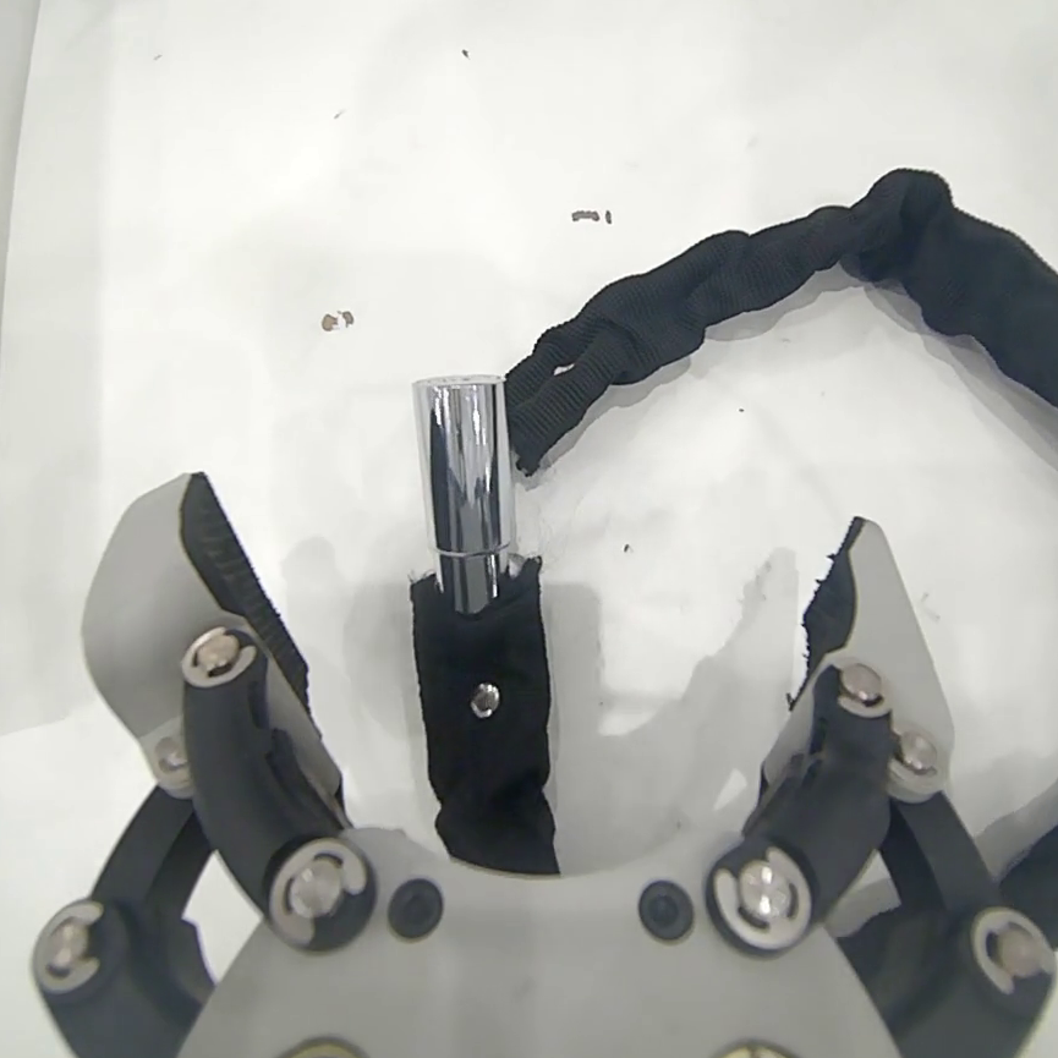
Roughly how long would you say the chrome lock cylinder is (meters)? Roughly is fine. Leave out the unit.
0.05
please estimate depth for the chrome lock cylinder
[meters] Roughly is fine. Leave out the unit.
0.11
Does the chrome lock cylinder fit in 0.0069m of space side to side?
No
